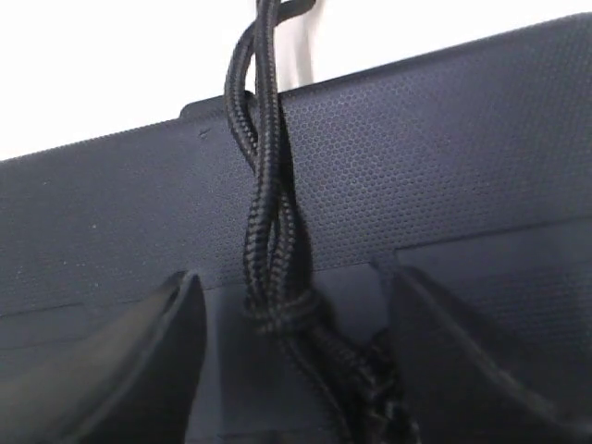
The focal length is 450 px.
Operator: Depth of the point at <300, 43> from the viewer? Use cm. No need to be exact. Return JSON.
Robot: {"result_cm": 20}
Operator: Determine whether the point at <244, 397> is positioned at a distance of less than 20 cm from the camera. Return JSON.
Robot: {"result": true}
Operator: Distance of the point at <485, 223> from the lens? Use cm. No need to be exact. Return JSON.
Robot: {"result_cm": 13}
